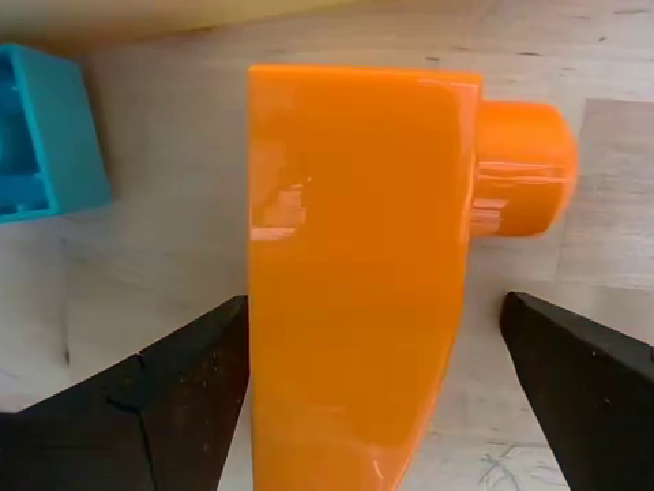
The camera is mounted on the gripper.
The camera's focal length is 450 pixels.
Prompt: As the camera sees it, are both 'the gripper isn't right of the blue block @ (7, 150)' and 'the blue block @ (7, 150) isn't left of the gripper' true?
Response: no

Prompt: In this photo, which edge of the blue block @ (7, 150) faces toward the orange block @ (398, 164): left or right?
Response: right

